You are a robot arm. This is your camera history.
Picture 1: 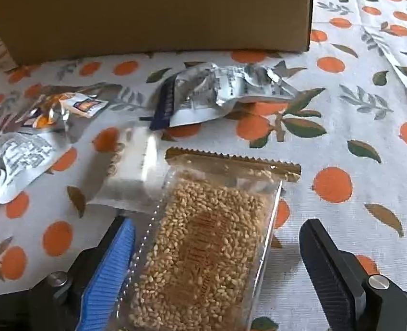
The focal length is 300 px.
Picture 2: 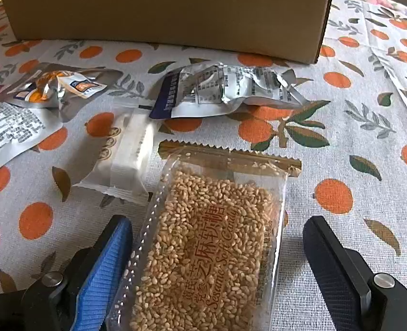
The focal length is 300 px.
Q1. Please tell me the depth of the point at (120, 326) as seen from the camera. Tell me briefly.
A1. 3.3 inches.

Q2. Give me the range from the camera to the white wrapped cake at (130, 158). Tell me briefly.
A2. 5.1 inches, roughly.

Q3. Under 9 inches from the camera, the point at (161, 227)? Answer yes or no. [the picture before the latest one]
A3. Yes

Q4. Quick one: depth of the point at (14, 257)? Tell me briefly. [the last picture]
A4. Maybe 4.5 inches.

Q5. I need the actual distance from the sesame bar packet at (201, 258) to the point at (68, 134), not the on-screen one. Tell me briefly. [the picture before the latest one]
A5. Around 5.0 inches.

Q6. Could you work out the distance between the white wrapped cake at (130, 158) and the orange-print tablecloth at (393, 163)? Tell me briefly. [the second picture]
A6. Somewhere around 5.5 inches.

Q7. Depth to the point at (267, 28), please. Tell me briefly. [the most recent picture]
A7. About 7.2 inches from the camera.

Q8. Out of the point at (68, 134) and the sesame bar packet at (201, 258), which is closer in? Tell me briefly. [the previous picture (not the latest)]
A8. The sesame bar packet at (201, 258), I think.

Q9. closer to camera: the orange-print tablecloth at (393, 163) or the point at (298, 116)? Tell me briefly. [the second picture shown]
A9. the orange-print tablecloth at (393, 163)

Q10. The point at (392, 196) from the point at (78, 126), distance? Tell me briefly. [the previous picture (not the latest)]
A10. approx 7.8 inches

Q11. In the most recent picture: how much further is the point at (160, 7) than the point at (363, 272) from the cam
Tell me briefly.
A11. Around 4.6 inches deeper.

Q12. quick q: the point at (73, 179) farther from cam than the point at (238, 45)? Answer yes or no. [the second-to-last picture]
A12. No

